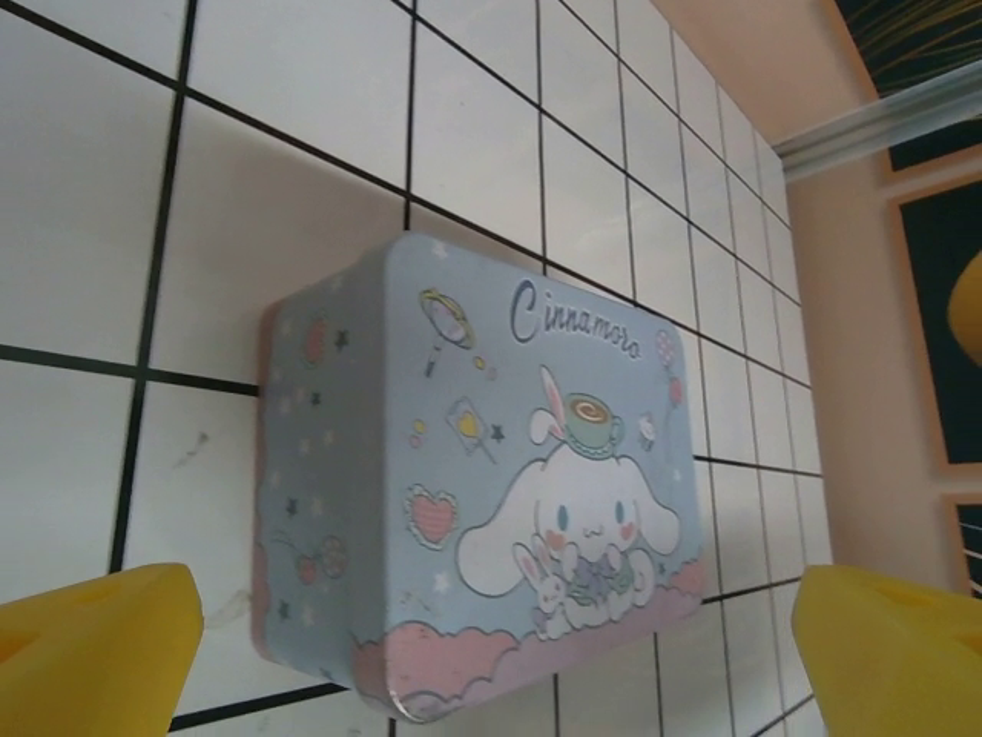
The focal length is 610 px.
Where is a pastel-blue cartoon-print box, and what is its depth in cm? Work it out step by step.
Location: (507, 492)
Endpoints: (475, 703), (482, 255)
Apparent size = √((482 − 475)² + (703 − 255)²) = 448 px
Physical size ≈ 12.7 cm
Distance = focal length × physical size / apparent size = 610 × 12.7 / 448 = 17.3 cm
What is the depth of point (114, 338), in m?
0.178
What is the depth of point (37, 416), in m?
0.161
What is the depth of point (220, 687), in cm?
18.3
